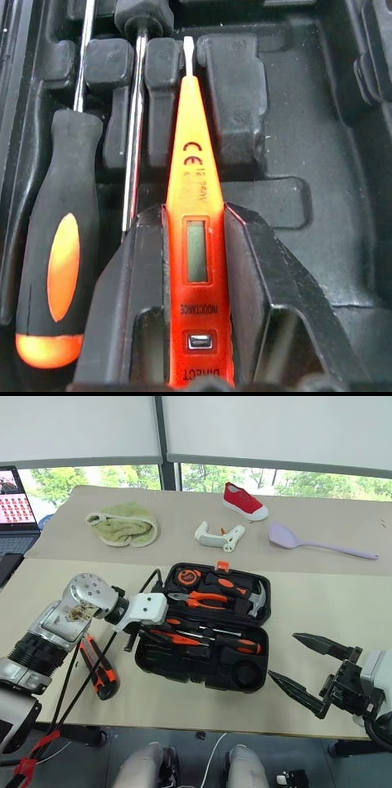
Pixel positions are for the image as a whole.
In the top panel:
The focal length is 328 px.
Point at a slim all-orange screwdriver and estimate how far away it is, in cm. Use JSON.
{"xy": [194, 214], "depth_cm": 9.2}
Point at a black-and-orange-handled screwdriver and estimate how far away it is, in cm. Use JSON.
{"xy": [60, 271], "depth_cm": 9.7}
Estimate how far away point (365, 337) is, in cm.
10.3
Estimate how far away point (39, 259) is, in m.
0.096
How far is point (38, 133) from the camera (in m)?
0.115
